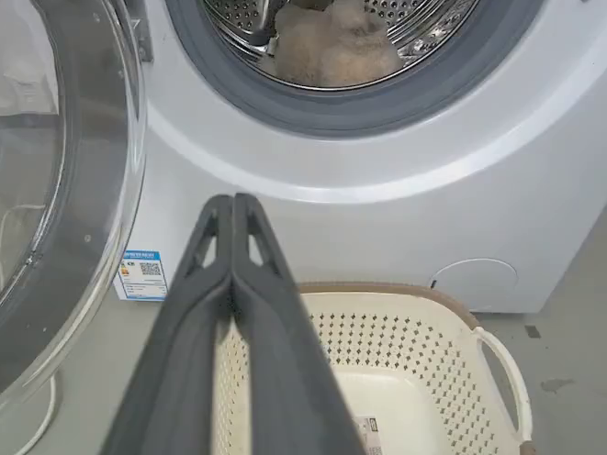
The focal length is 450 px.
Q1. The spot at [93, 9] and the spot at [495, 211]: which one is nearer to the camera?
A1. The spot at [93, 9]

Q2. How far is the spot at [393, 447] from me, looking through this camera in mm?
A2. 567 mm

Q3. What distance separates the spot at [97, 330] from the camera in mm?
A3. 653 mm

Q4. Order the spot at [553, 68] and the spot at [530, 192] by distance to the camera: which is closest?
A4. The spot at [553, 68]

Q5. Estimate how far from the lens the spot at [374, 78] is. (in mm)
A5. 585 mm

